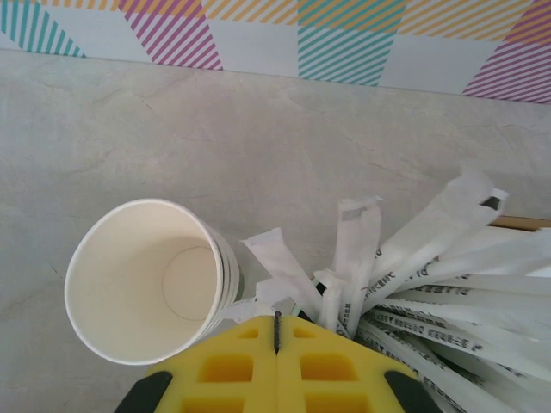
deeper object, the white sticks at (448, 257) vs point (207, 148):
point (207, 148)
